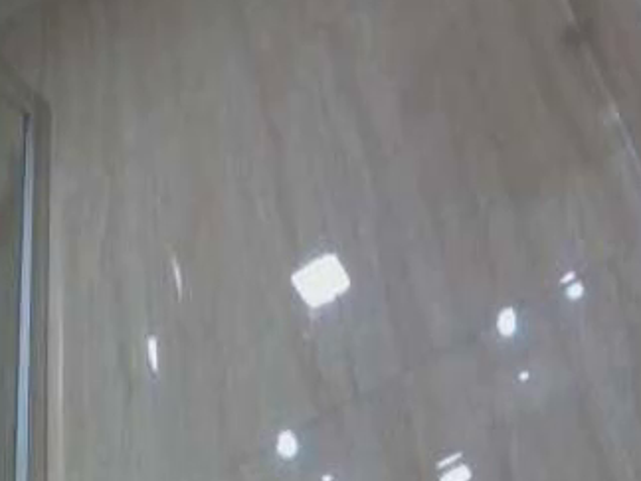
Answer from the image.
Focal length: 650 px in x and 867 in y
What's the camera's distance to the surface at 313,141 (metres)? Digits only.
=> 1.23
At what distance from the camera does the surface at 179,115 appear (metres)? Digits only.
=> 1.43
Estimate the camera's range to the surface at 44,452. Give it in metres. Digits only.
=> 1.22
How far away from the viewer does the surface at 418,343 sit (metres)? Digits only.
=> 0.95
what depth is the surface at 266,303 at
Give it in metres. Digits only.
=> 1.12
